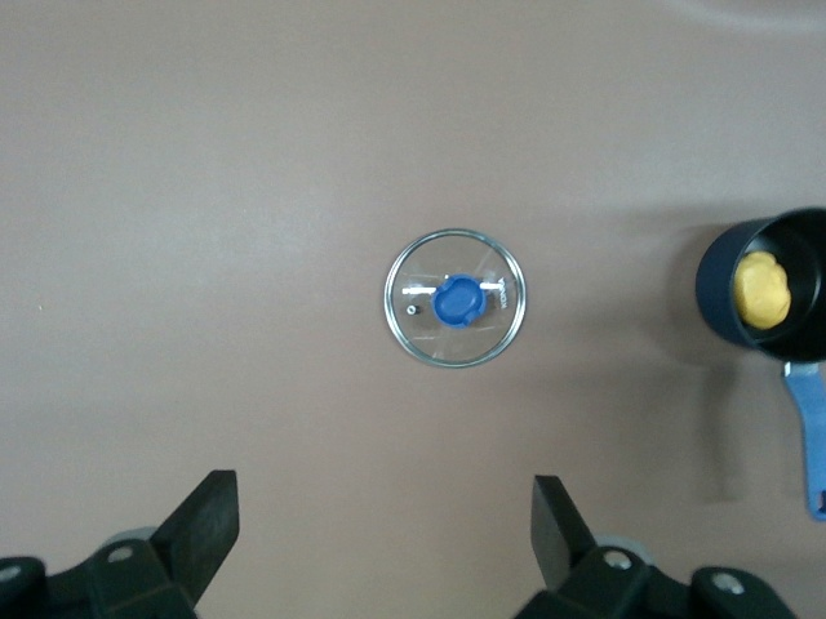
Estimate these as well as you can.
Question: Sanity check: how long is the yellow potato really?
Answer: close to 8.7 cm

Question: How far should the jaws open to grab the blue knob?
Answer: It's about 6.0 cm across.

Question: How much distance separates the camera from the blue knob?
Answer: Estimated at 55.9 cm.

